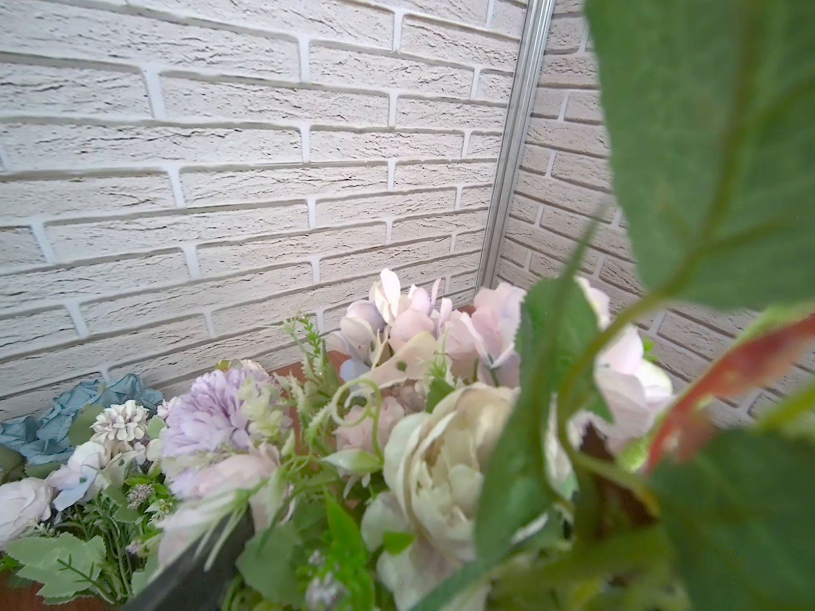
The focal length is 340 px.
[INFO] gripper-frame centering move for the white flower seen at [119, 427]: Left 264 millimeters, then down 136 millimeters.
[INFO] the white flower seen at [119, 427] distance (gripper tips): 347 millimeters.
